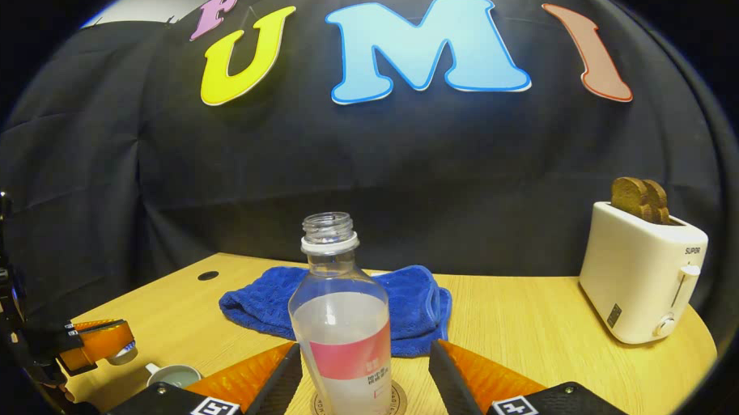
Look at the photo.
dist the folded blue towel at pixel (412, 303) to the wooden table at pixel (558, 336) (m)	0.20
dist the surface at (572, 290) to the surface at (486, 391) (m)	0.37
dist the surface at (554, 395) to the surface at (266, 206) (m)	0.61
